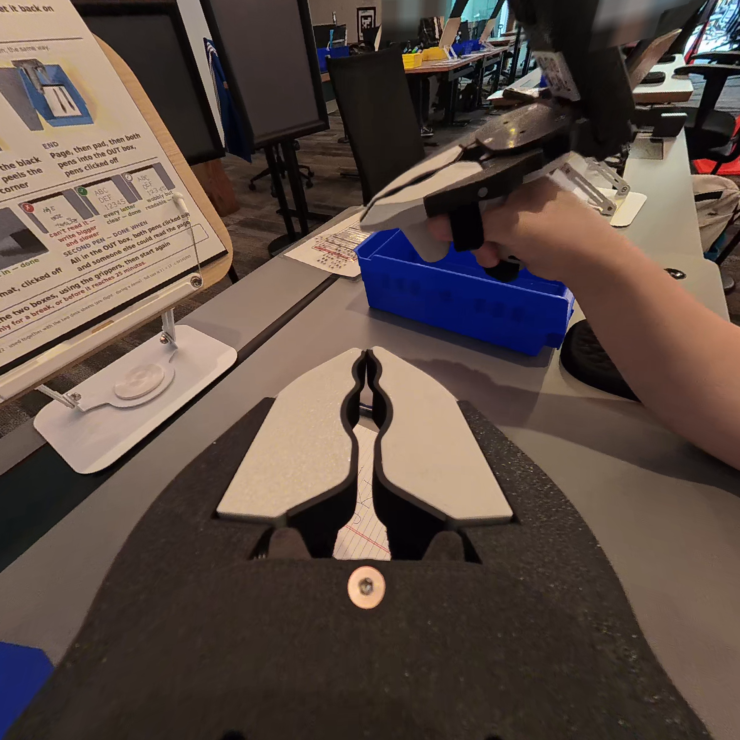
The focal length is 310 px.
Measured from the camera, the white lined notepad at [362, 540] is 28.0 centimeters away.
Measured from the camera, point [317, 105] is 81.9 centimeters away.
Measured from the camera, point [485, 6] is 446.1 centimeters away.
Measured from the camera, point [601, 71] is 17.4 centimeters away.
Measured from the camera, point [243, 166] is 391.1 centimeters away.
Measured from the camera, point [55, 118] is 26.4 centimeters away.
